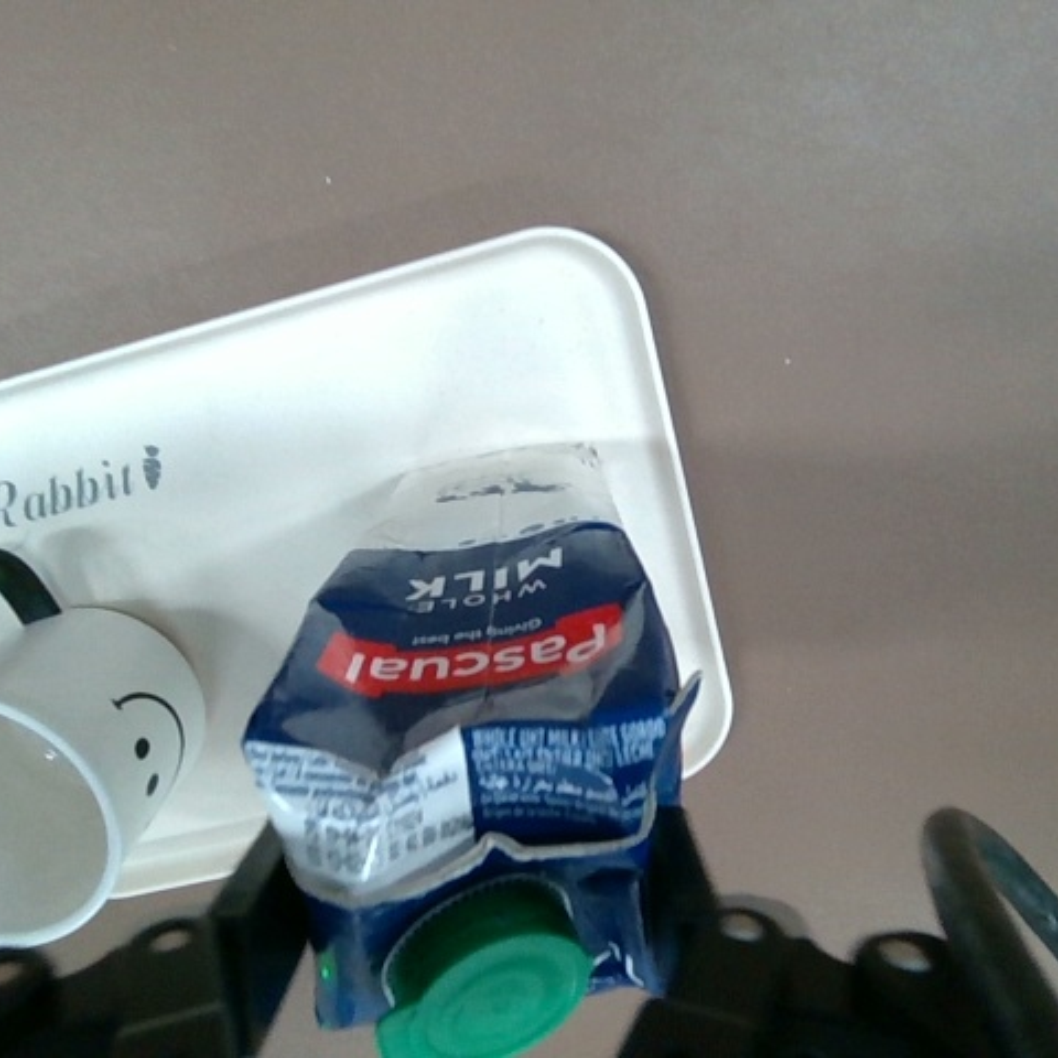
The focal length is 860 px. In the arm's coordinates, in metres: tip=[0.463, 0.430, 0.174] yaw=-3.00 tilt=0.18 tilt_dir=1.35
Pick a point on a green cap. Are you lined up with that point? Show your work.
Green cap: pixel (488, 975)
Spot straight below the gripper: (477, 843)
Error right in the image ≈ 0.007 m
Error up in the image ≈ 0.012 m, ignoring height (the point only appears below the landing spot because of the viewpoint)
Image right, in the arm's axes = (cos(yaw), sin(yaw)) = (cos(-3.00), sin(-3.00)) = (-0.990, -0.141)
Image up, in the arm's axes = (-sin(yaw), cos(yaw)) = (0.141, -0.990)
Move = error right × image right + error up × image up = 0.007 × (-0.990, -0.141) + 0.012 × (0.141, -0.990) = (-0.005, -0.013) m
Goal = tip + move = (0.463, 0.430) + (-0.005, -0.013) = (0.458, 0.417) m
Distance to move = √((-0.005)² + (-0.013)²) = 0.014 m
Lined up (within 0.02 m)? 0.014 < 0.02, so yes
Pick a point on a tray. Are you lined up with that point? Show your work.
Tray: pixel (188, 474)
Spot straight below the gripper: (477, 843)
Error right in the image ≈ -0.130 m
Error up in the image ≈ 0.036 m
Image right, in the arm's axes = (cos(yaw), sin(yaw)) = (cos(-3.00), sin(-3.00)) = (-0.990, -0.141)
Image up, in the arm's axes = (-sin(yaw), cos(yaw)) = (0.141, -0.990)
Move = error right × image right + error up × image up = -0.130 × (-0.990, -0.141) + 0.036 × (0.141, -0.990) = (0.134, -0.017) m
Goal = tip + move = (0.463, 0.430) + (0.134, -0.017) = (0.597, 0.413) m
Distance to move = √(0.134² + (-0.017)²) = 0.135 m
Lined up (within 0.02 m)? 0.135 ≥ 0.02, so no
